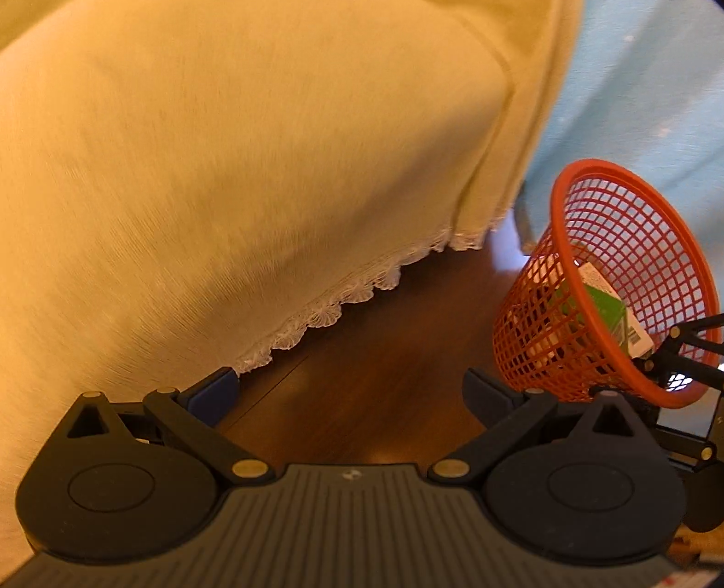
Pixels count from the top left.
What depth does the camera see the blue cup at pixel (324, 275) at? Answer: I can't see the blue cup here.
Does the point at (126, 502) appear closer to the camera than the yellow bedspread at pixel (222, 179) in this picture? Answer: yes
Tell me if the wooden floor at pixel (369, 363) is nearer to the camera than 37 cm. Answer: no
